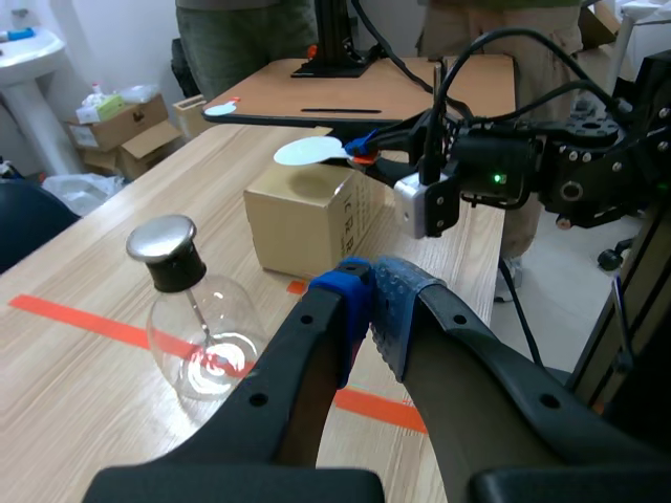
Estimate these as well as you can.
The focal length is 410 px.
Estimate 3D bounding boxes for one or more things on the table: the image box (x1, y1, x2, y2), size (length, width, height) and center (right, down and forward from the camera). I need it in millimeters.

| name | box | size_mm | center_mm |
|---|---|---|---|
| glass bottle | [127, 215, 267, 401] | [80, 60, 154] | [-107, 55, 328] |

